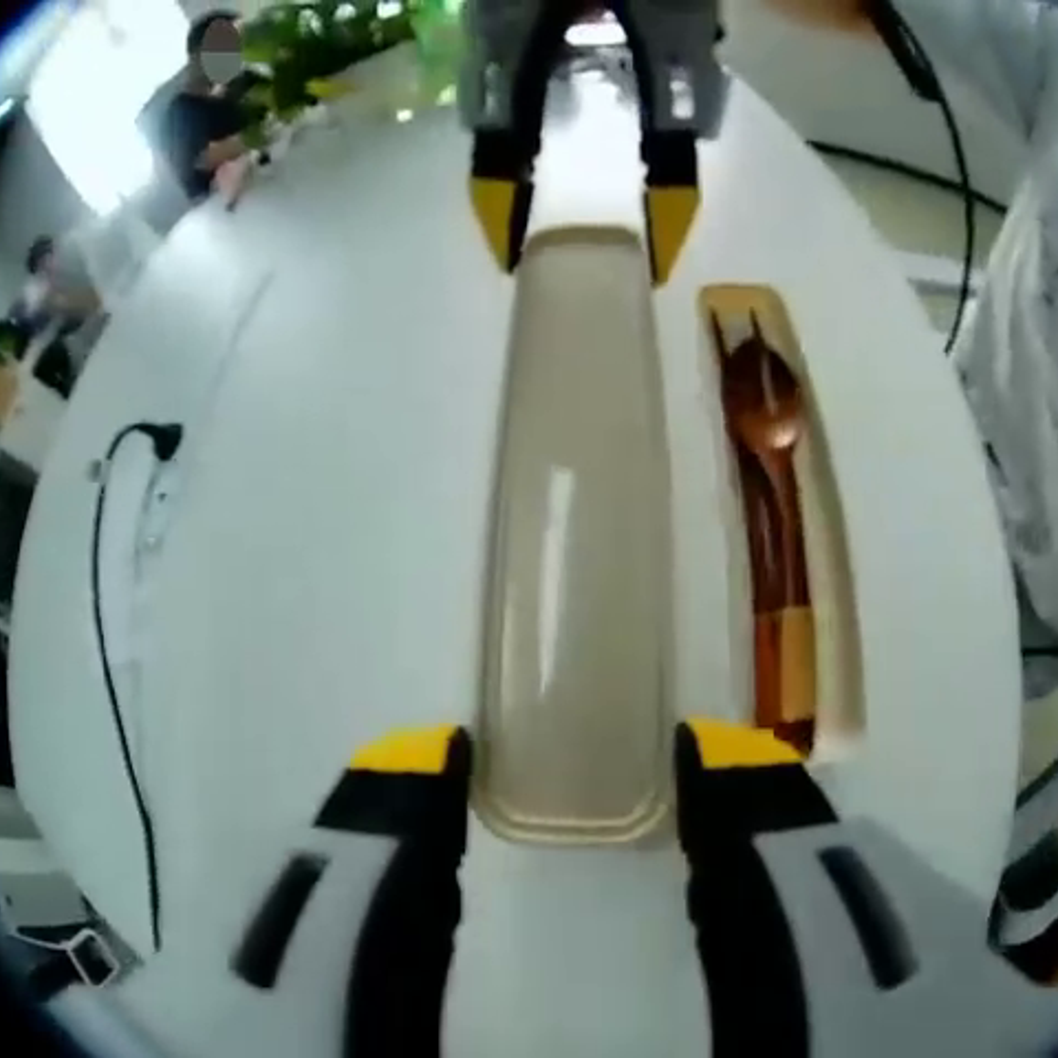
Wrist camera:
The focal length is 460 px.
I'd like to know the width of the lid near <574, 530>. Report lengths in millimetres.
roughly 53 mm

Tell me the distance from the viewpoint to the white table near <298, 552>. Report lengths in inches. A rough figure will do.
roughly 9 in

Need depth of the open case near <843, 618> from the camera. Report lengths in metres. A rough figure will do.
roughly 0.17 m

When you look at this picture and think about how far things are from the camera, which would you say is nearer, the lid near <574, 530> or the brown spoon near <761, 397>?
the lid

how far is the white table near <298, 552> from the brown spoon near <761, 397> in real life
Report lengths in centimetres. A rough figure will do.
roughly 26 cm

